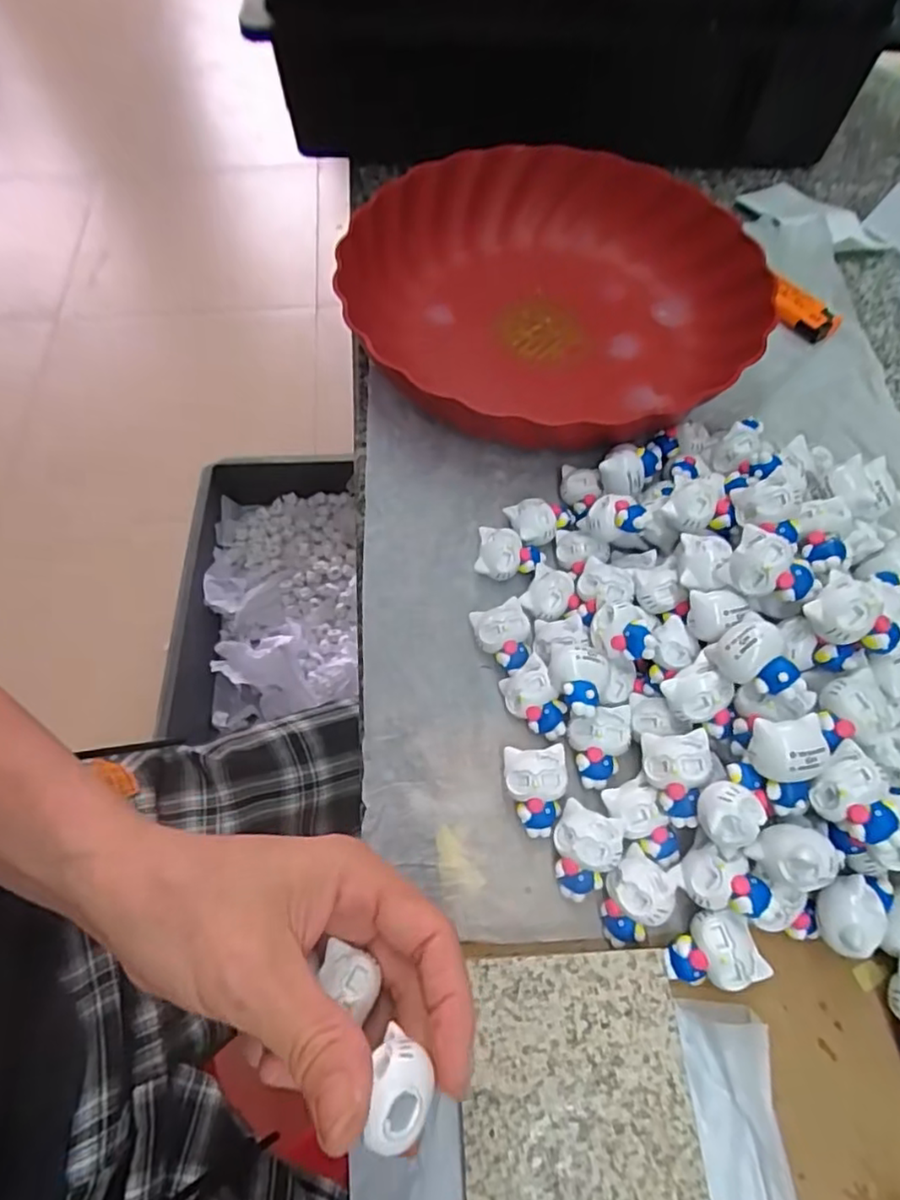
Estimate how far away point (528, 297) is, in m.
0.362
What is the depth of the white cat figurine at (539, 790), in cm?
25.8
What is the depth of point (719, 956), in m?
0.220
